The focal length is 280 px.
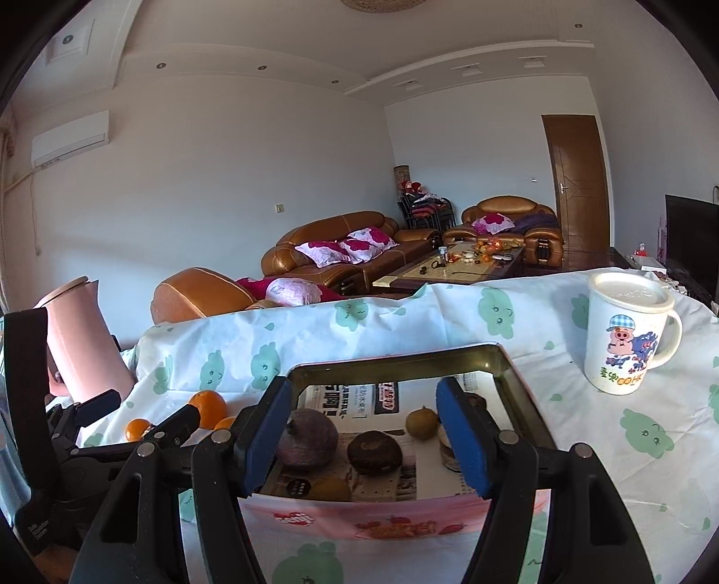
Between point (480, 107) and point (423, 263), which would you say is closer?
point (423, 263)

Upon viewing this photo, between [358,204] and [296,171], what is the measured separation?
109.8 cm

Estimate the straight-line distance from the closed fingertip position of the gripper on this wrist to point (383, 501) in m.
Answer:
0.097

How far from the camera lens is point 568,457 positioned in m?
0.062

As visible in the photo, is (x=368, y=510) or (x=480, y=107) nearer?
(x=368, y=510)

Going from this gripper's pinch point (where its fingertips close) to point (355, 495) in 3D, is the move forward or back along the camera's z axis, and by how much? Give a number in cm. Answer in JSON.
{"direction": "forward", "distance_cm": 3.4}

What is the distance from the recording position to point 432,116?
3.631 m

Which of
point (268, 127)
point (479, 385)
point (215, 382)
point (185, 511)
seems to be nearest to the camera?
point (185, 511)

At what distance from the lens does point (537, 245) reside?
264.5 centimetres

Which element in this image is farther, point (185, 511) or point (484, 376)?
point (484, 376)

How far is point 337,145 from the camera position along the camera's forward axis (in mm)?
3331

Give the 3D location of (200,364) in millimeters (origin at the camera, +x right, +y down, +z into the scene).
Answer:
(-237, 80, 347)

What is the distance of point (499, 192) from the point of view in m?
3.570

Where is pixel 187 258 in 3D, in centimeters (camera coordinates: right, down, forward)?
(-156.2, -46.0, 207.9)

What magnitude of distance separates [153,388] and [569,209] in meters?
4.619

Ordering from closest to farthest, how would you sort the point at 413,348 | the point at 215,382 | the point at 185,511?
the point at 185,511 < the point at 413,348 < the point at 215,382

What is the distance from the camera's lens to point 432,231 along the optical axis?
3.566 metres

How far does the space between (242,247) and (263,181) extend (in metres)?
0.760

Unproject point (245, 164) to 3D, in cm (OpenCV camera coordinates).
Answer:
(-121.5, -149.8, 238.4)

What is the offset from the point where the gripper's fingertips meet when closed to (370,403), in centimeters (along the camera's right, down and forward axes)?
(0.6, 5.3, 12.5)

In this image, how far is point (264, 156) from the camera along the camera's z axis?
8.315ft

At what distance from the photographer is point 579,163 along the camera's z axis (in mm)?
2653

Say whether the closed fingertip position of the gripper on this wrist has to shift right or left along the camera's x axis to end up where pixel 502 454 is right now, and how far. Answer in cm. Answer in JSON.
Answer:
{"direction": "right", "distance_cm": 4.2}

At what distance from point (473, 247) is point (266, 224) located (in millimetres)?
2041

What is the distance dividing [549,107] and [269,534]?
483.7 cm

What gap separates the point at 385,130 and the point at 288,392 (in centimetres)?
512.4

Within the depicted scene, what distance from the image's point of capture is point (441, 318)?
0.304 metres
